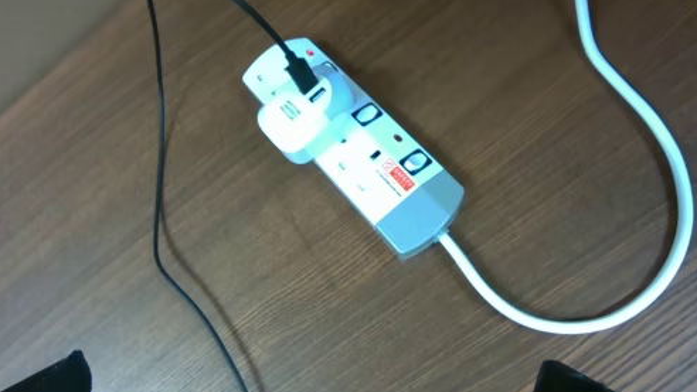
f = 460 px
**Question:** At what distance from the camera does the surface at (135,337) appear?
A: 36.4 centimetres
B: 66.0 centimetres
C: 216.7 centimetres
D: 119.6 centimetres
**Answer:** A

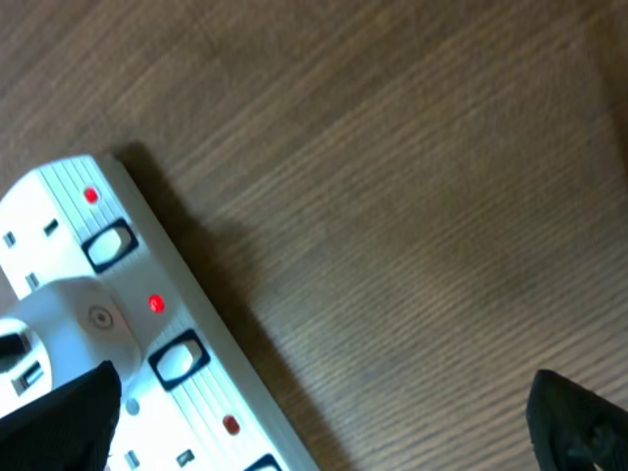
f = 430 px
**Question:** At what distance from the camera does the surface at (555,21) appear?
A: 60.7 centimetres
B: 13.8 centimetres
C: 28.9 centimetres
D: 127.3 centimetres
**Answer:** B

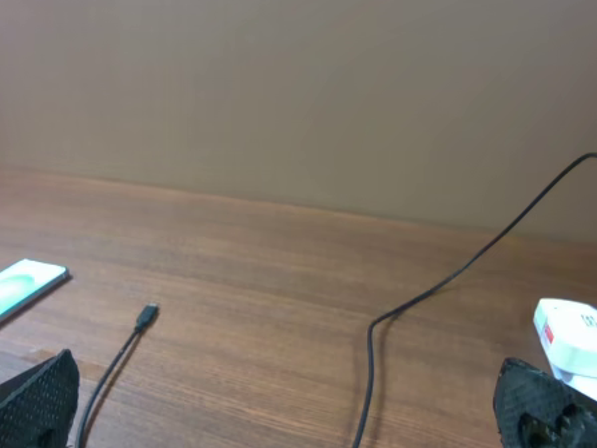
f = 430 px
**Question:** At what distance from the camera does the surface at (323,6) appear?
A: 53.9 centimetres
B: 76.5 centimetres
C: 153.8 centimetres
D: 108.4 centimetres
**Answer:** A

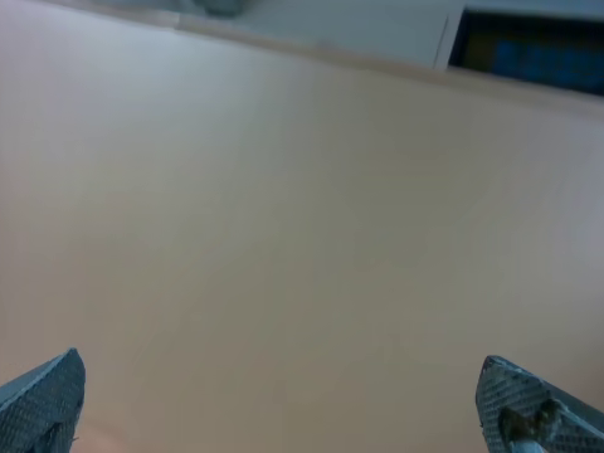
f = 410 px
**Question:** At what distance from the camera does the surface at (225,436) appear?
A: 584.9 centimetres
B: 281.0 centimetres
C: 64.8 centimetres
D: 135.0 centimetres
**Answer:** C

